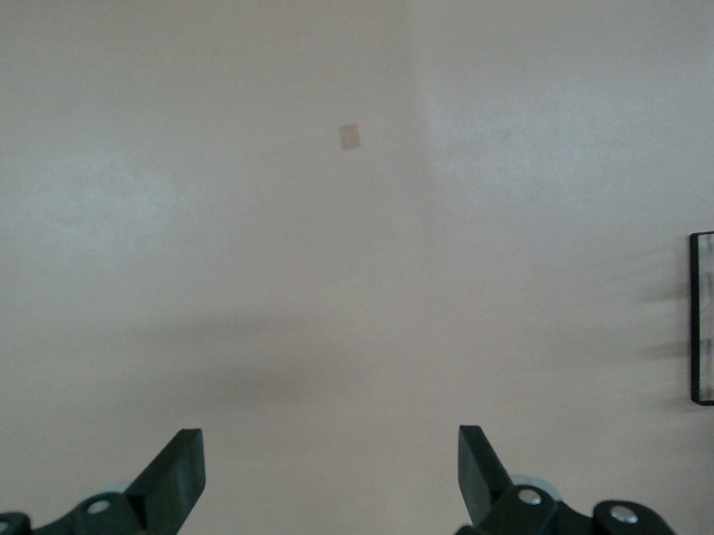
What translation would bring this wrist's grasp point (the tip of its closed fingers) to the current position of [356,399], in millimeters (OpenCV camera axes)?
(5, 109, 417)

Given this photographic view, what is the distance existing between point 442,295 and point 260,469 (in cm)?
34.7

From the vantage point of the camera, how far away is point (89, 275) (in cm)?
57.8

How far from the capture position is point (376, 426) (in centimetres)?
58.4

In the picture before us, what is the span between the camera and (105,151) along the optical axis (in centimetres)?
56.0

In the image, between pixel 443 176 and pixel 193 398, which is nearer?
pixel 443 176

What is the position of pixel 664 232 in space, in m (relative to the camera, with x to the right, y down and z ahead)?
(0.386, -0.051, 0.545)

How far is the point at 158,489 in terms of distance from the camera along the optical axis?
117mm

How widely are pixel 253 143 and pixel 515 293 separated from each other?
1.278 feet

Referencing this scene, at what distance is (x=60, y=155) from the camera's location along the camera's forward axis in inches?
22.15

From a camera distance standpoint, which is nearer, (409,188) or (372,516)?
(409,188)

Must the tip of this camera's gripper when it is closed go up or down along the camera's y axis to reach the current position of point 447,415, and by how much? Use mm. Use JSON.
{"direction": "down", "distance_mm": 130}

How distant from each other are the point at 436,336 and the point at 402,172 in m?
0.22

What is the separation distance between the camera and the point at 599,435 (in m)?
0.57

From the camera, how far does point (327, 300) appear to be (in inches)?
22.41

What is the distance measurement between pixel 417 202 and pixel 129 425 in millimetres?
499

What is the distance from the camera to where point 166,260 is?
1.876 ft

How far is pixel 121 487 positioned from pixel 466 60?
74.1 cm

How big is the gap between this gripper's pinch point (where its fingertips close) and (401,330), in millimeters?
411

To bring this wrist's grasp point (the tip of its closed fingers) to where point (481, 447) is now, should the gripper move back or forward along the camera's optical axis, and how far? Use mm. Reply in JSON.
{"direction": "back", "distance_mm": 35}

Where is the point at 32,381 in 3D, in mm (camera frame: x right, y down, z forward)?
(-456, 152, 596)

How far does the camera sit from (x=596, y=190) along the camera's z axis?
1.781 feet

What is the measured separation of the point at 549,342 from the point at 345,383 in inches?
10.81

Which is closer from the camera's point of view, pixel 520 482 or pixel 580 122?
pixel 580 122

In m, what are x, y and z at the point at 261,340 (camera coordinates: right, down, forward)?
(-0.132, 0.091, 0.578)
